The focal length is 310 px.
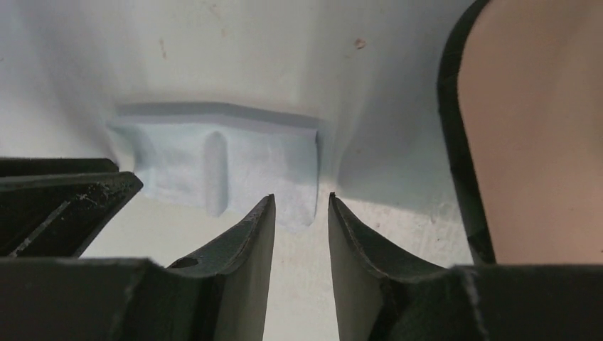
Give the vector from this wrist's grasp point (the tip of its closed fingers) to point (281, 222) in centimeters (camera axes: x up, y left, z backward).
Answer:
(-1.4, 1.2, -3.2)

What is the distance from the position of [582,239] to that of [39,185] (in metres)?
0.244

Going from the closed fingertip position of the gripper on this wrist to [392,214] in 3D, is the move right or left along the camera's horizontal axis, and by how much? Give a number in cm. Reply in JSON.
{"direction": "right", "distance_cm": 4.5}

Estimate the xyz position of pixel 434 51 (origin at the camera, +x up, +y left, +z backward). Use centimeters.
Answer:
(4.5, -4.9, -11.5)

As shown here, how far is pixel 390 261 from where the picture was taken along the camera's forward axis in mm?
75

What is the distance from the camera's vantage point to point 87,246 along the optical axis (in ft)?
0.547

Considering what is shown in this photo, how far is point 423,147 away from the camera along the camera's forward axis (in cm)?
13.1

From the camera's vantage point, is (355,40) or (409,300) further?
(355,40)

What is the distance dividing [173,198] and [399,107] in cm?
15.9

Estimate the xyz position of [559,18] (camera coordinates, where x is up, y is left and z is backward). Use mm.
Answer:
(49, -82, -98)

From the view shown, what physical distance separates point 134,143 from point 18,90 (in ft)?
0.367

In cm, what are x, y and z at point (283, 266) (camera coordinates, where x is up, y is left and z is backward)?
(-6.1, 1.3, -19.6)

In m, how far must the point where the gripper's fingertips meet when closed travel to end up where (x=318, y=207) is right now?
0.019

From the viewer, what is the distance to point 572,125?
108 mm

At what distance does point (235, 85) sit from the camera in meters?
0.154

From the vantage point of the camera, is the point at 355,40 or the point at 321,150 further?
the point at 321,150

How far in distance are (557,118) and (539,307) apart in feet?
0.355

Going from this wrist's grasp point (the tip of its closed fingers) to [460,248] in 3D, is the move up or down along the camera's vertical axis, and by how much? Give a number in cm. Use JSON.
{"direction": "down", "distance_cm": 2.0}

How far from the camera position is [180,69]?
16.2 centimetres

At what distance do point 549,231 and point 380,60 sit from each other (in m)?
0.100

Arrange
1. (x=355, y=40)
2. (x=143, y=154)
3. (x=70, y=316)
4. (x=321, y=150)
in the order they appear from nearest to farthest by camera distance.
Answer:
1. (x=70, y=316)
2. (x=355, y=40)
3. (x=321, y=150)
4. (x=143, y=154)

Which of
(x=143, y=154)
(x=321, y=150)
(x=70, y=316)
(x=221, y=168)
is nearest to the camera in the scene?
(x=70, y=316)

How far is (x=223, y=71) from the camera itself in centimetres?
15.3

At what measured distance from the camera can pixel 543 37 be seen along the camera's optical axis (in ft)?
0.331

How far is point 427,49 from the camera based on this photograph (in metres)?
0.115

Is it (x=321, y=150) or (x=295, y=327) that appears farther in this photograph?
(x=295, y=327)

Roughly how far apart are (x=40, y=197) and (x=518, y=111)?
0.217 m
